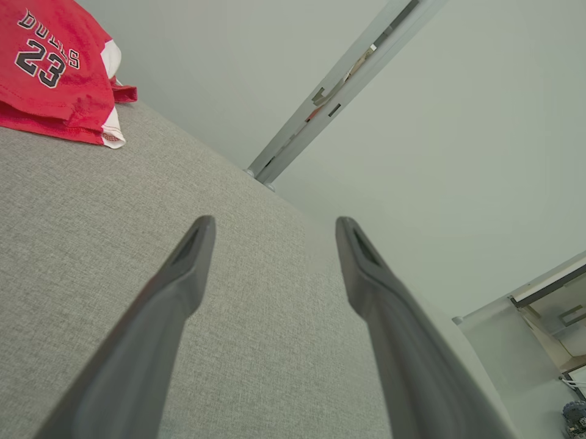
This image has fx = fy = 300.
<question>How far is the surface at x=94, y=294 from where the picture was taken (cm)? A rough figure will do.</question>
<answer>18</answer>
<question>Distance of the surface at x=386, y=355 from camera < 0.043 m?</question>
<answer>No.</answer>
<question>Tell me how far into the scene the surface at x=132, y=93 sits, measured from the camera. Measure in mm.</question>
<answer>341</answer>
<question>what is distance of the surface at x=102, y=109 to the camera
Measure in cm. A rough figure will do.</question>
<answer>27</answer>
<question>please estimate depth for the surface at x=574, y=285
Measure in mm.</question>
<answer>3824</answer>
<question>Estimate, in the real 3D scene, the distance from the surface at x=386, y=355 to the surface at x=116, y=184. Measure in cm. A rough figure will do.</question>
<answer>26</answer>
